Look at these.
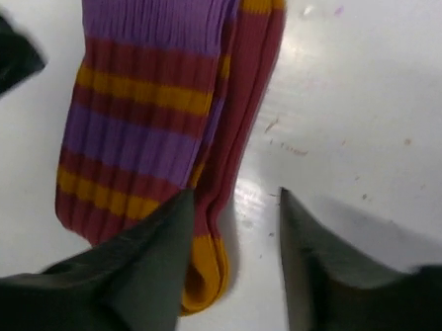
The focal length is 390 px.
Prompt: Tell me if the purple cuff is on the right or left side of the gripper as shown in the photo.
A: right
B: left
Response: B

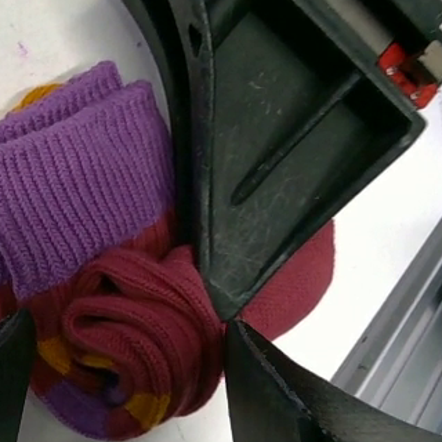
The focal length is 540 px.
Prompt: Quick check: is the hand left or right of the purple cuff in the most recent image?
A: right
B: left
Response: A

